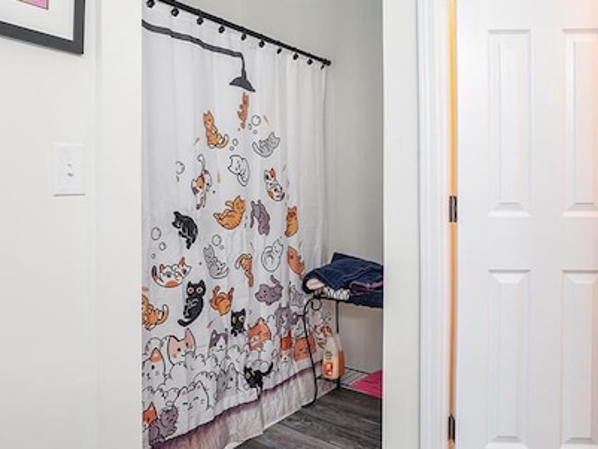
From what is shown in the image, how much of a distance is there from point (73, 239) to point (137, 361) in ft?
1.27

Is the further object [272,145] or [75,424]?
[272,145]

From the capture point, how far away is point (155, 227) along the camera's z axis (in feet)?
5.94

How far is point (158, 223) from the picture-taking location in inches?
71.7

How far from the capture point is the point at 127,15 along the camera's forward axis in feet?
4.20

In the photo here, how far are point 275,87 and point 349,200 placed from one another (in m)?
0.78

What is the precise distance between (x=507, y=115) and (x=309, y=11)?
1686 millimetres

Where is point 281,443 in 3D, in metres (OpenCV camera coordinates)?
(-0.07, 0.93, 2.05)

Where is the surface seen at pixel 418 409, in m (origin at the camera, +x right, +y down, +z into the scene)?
(0.39, 0.60, 1.55)

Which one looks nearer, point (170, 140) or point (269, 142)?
point (170, 140)

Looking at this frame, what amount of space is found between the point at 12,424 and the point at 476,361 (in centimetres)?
130

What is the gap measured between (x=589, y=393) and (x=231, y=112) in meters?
1.72

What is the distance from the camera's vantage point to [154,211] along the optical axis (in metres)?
1.81

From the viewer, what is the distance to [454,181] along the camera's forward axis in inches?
61.0

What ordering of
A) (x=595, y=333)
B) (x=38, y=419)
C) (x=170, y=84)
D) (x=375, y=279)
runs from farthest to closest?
(x=375, y=279), (x=170, y=84), (x=595, y=333), (x=38, y=419)

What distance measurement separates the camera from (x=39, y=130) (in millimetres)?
1134

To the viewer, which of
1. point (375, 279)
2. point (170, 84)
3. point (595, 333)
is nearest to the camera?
point (595, 333)

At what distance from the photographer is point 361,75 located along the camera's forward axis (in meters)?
2.61

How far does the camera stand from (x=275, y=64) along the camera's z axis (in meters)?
2.33

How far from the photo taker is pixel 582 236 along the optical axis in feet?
4.78

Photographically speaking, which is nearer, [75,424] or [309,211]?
[75,424]

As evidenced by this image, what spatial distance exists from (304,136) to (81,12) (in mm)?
1456

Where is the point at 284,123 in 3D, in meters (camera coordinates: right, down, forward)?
(-0.07, -0.51, 2.39)
